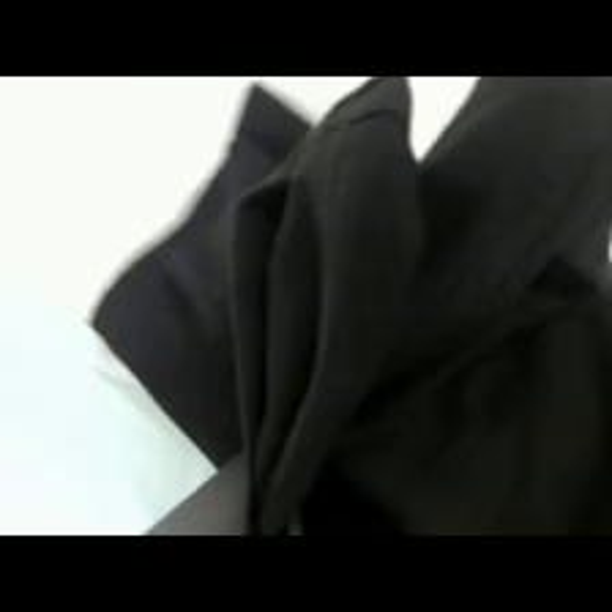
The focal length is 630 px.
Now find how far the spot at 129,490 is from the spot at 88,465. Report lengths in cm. Approximately 3.0 centimeters
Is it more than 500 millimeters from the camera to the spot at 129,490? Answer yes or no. No
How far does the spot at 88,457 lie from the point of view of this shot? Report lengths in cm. Approximately 34.7 centimeters
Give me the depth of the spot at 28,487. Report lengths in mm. Approximately 369 millimeters
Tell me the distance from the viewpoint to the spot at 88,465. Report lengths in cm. Approximately 34.7 centimeters
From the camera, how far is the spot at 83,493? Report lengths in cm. Approximately 35.1 centimeters
